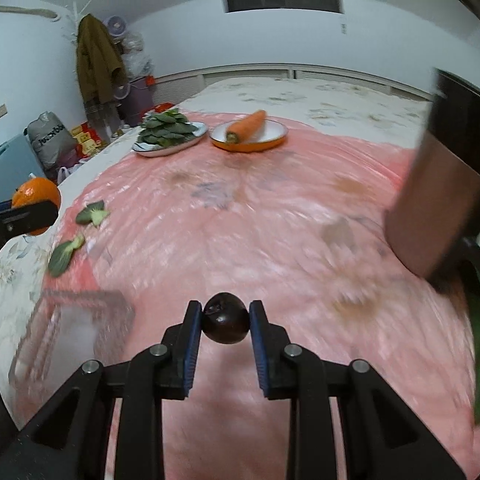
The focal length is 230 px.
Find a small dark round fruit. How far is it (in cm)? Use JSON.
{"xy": [226, 323], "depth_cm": 10.8}
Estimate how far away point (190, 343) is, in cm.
8.3
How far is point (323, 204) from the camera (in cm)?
28.7
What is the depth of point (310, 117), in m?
0.527
